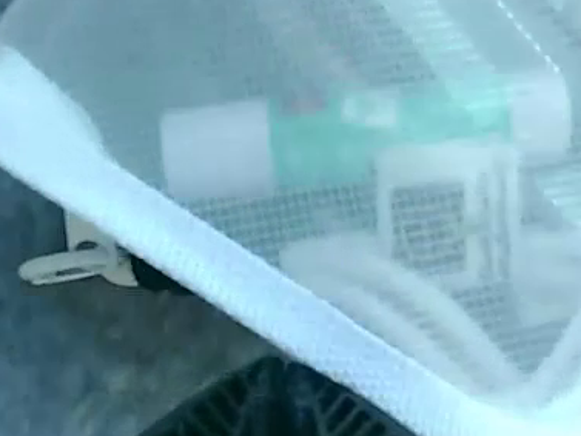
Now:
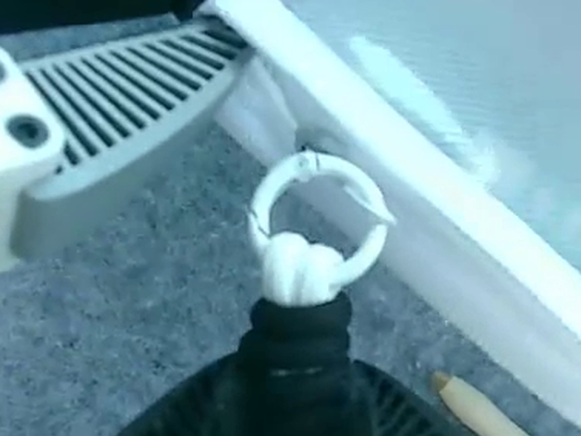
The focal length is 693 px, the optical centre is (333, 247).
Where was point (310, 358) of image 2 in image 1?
moved
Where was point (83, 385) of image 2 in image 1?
out of view
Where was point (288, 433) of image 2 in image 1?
moved
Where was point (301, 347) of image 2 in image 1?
moved
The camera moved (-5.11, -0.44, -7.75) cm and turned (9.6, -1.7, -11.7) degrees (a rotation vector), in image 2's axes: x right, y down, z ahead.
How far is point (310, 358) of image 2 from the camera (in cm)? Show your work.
Same point in image 1: it moved, so can't triangulate
Estimated depth: about 11.6 cm
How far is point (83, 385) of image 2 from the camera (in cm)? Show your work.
Same point in image 1: out of view, so can't triangulate
Estimated depth: about 22.5 cm
